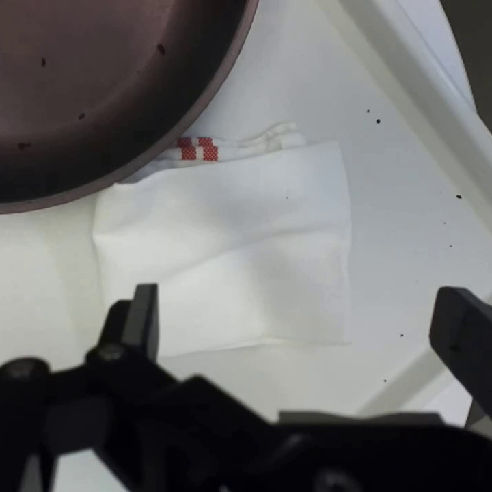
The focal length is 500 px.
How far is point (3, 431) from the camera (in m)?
0.09
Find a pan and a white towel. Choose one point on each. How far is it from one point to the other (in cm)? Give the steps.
Pan: pixel (35, 89), depth ≈ 32.4 cm
White towel: pixel (233, 253), depth ≈ 35.4 cm
Gap in the image plane ≈ 16.8 cm
Depth gap = 35.4 − 32.4 = 3.0 cm
Straight-line distance = √(gap in the image plane² + depth gap²) = √(16.8² + 3.0²) = 17.1 cm
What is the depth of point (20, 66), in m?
0.32
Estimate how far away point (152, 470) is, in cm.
9.9
